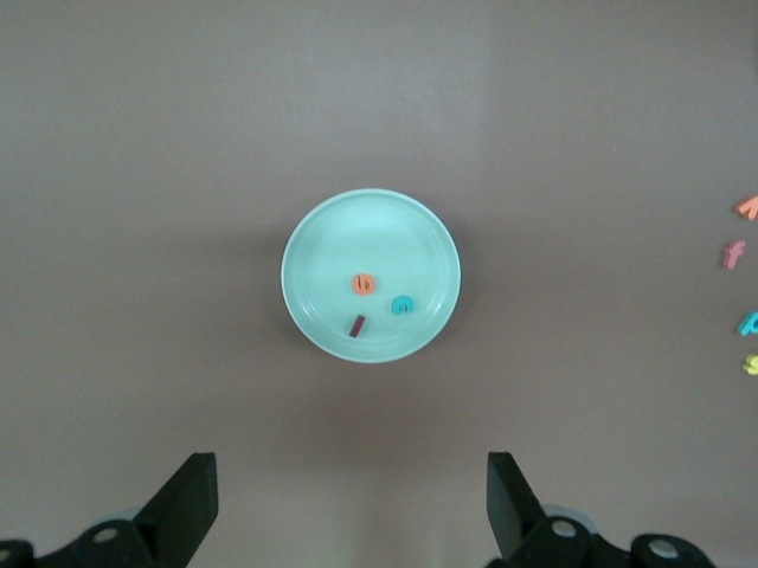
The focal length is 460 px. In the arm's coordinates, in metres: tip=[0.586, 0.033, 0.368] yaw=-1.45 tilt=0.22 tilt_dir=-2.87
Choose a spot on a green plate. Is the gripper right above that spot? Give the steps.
Green plate: at (380, 233)
Going straight down, the gripper lands at: (361, 245)
Error right in the image ≈ 0.022 m
Error up in the image ≈ 0.013 m
Image right, in the arm's axes = (cos(yaw), sin(yaw)) = (cos(-1.45), sin(-1.45)) = (0.121, -0.993)
Image up, in the arm's axes = (-sin(yaw), cos(yaw)) = (0.993, 0.121)
Move = error right · image right + error up · image up = 0.022 · (0.121, -0.993) + 0.013 · (0.993, 0.121) = (0.016, -0.020) m
Goal = tip + move = (0.586, 0.033) + (0.016, -0.020) = (0.602, 0.013) m
Length of the move = √(0.016² + (-0.020)²) = 0.026 m
Lined up (within 0.02 m)? 0.026 ≥ 0.02, so no
